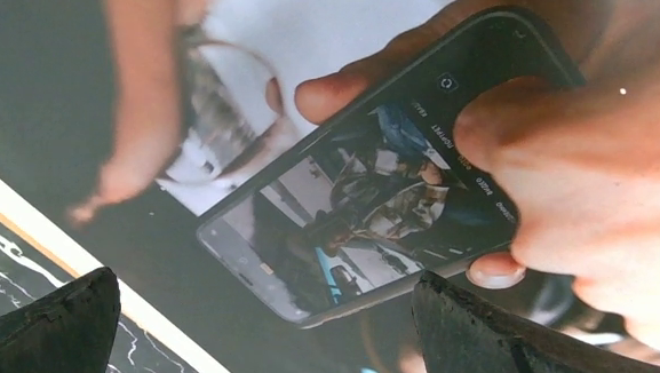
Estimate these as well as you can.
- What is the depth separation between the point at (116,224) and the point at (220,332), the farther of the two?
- It's 3.5 centimeters deeper.
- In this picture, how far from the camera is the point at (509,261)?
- The camera is 16.7 centimeters from the point at (509,261).
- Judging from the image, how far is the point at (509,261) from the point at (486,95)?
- roughly 6.1 centimeters
